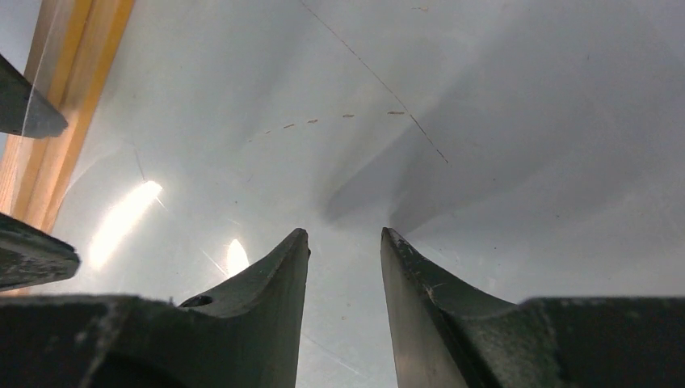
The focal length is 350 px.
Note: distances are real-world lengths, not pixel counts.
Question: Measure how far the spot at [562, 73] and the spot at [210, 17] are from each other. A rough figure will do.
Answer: 14 centimetres

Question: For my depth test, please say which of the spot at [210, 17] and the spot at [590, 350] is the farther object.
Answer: the spot at [210, 17]

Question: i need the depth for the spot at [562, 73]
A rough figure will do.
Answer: 12 centimetres

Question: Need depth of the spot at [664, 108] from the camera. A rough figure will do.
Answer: 12 centimetres

